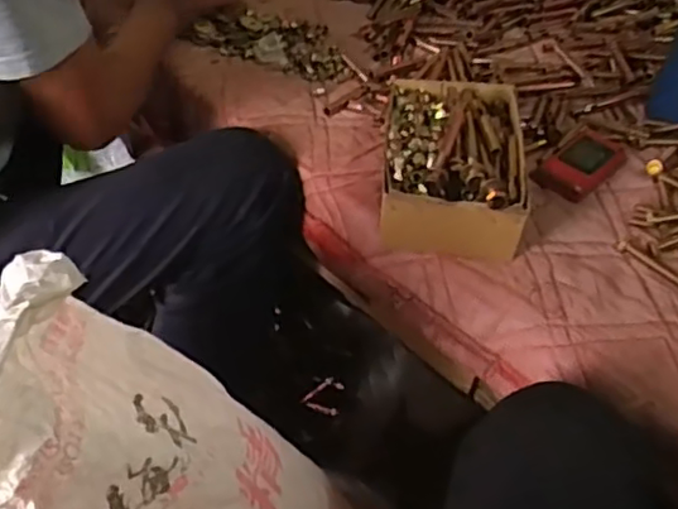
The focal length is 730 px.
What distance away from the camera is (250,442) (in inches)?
23.07

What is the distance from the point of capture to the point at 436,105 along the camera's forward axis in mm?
735

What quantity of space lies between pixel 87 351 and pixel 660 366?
1.534ft

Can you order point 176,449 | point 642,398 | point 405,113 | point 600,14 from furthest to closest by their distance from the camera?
point 600,14 → point 405,113 → point 642,398 → point 176,449

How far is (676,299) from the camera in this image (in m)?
0.679

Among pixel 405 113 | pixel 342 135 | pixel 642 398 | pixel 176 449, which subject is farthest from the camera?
pixel 342 135

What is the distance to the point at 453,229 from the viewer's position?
67.1 centimetres

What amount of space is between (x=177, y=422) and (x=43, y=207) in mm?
301

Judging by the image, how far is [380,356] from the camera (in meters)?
1.206

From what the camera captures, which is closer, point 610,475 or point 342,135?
point 610,475

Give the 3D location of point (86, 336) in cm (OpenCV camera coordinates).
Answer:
(-17.2, 5.6, 48.8)

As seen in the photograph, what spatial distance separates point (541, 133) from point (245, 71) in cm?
35.9

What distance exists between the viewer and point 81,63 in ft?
2.147

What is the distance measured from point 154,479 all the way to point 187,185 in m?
0.338

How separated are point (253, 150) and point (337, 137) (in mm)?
104

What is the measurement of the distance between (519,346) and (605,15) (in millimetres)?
570

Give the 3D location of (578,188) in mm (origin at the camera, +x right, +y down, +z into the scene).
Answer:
(248, -68, 759)

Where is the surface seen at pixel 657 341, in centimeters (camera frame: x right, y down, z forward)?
(27.9, 7.6, 64.6)

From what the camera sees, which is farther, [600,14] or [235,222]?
[600,14]

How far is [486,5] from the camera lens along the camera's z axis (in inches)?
39.45

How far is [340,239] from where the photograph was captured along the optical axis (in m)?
0.760

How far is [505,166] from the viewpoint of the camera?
68.0 cm

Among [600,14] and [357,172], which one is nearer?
[357,172]
